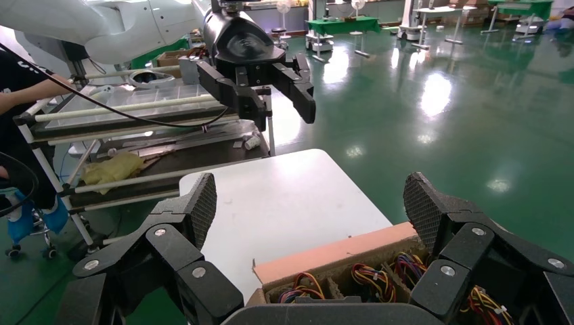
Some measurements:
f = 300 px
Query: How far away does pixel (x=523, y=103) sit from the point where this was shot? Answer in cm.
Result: 330
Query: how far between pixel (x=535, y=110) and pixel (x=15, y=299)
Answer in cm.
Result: 451
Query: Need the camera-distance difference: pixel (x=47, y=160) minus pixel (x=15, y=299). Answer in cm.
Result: -20
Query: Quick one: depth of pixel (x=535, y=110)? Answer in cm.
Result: 317
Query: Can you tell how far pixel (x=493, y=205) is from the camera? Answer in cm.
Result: 201
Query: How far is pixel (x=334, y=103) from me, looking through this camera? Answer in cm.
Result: 353
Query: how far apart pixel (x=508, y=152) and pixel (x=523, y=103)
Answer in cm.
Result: 121
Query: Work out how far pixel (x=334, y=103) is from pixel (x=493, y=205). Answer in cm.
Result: 202
